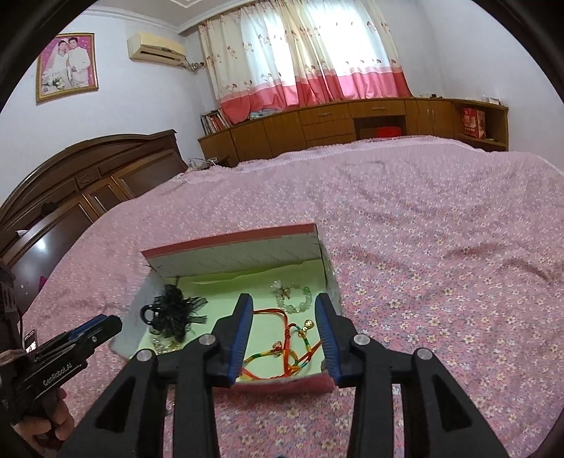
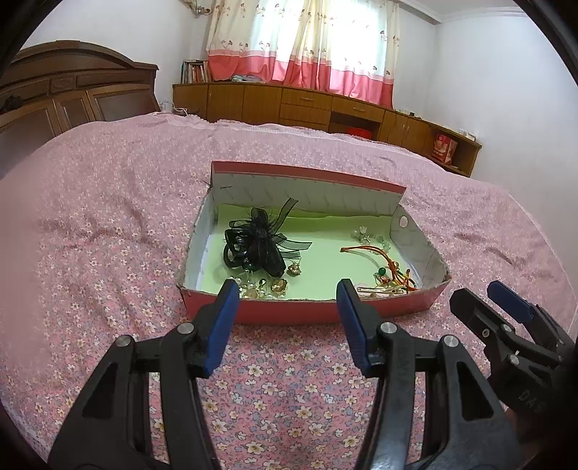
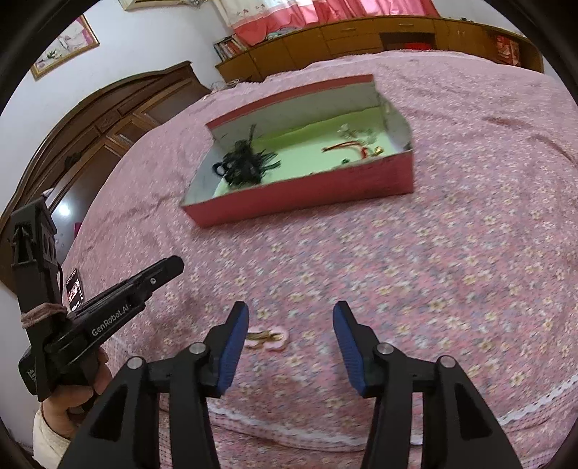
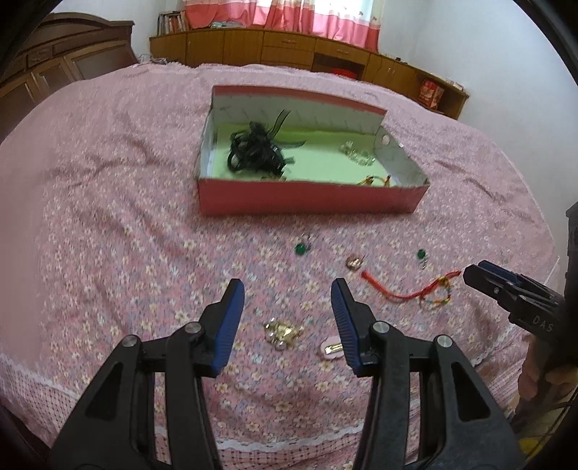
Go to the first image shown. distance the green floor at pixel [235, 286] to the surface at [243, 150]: 247.9 centimeters
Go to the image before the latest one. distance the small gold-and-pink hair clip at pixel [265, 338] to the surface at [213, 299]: 8.0 centimeters
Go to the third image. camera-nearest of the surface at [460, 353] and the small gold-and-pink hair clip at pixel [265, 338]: The surface at [460, 353]
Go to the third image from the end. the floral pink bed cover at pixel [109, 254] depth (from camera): 21.2 centimeters
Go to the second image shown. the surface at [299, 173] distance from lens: 27.4 centimeters
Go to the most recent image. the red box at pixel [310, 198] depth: 20.9 centimeters
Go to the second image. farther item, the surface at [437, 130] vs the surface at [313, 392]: The surface at [437, 130]
